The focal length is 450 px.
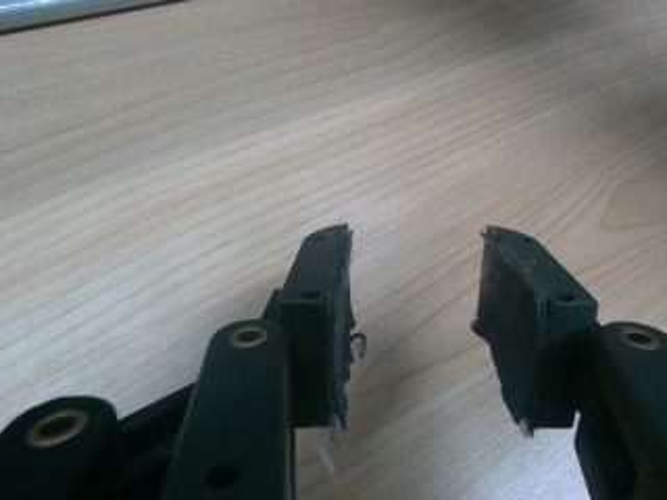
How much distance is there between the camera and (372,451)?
0.365ft

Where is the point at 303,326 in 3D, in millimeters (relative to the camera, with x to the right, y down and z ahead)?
(-5, 13, 75)

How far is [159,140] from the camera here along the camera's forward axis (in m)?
0.16

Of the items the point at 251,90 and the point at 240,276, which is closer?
the point at 240,276

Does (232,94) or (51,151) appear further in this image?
(232,94)

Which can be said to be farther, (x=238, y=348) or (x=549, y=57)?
(x=549, y=57)

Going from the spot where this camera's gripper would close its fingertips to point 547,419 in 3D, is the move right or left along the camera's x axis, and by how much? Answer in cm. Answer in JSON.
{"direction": "right", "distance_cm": 1.8}

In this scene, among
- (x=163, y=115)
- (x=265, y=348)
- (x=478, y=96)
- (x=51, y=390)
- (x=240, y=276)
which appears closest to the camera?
(x=265, y=348)

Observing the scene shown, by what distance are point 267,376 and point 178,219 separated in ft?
0.30

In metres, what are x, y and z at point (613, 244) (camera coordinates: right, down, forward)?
(0.099, -0.002, 0.152)

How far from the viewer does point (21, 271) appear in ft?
0.42

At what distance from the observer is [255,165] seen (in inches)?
6.14

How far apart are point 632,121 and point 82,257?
21.8 centimetres

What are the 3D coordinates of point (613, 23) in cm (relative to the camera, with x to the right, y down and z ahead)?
(15.0, -12.1, 22.8)

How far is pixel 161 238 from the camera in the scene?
0.14 metres

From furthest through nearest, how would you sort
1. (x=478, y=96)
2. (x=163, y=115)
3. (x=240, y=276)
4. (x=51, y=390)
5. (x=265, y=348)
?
(x=478, y=96) > (x=163, y=115) > (x=240, y=276) > (x=51, y=390) > (x=265, y=348)

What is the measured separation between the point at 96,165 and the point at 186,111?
36 mm

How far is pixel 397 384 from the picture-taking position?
0.395 ft

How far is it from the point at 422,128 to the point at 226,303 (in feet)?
0.33

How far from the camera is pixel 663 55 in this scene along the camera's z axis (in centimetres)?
21.8

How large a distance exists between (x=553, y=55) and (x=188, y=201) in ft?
0.59

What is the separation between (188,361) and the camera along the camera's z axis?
0.12 m

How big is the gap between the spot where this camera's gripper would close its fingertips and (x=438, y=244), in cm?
3.7

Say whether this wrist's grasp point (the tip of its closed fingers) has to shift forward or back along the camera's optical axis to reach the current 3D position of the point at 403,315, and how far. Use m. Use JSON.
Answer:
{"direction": "forward", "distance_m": 0.019}

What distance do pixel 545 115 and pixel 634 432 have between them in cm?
16.2

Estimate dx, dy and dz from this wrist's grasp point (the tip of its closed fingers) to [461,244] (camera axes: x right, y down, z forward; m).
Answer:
(0.022, -0.009, 0.034)

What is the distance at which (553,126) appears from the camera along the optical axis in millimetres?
181
